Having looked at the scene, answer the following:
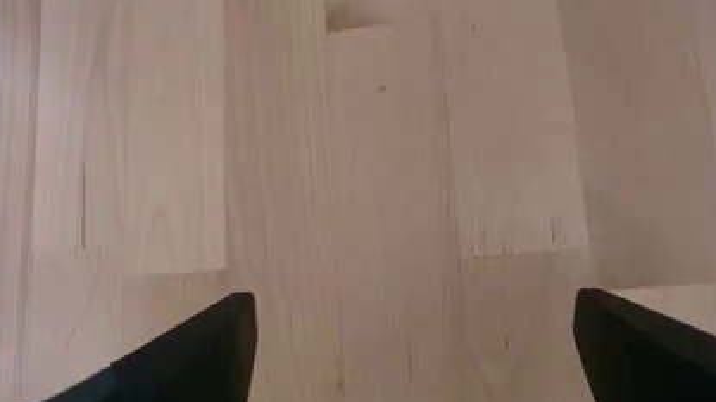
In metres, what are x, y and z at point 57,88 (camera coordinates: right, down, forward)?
(-0.138, -0.052, 0.264)

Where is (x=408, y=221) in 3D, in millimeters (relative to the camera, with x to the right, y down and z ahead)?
(19, 8, 217)

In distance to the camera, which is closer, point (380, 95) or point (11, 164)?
point (380, 95)

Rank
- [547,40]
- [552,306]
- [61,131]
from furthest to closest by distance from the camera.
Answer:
1. [61,131]
2. [547,40]
3. [552,306]

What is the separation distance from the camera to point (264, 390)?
0.215 m

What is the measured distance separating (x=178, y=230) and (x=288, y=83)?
77 millimetres

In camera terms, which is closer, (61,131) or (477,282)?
(477,282)

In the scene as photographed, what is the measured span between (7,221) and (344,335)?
6.46 inches

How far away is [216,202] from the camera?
0.773 feet

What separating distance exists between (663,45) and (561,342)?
0.117 m

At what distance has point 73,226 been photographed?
24.8 cm

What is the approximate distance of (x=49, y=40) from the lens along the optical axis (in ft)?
0.888

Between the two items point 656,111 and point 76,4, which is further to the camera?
point 76,4

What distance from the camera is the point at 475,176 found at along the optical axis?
0.707 feet

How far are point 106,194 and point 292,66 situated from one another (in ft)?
0.323

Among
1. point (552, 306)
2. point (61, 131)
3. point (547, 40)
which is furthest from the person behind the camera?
point (61, 131)

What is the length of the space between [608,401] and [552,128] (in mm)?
138

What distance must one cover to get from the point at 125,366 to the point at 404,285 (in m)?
0.148

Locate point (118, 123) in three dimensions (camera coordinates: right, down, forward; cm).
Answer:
(-10.6, -3.4, 25.3)

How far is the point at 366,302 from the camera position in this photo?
214 mm

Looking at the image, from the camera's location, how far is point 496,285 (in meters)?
0.206

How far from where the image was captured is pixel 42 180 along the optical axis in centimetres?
25.6

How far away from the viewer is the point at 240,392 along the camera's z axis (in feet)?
0.307
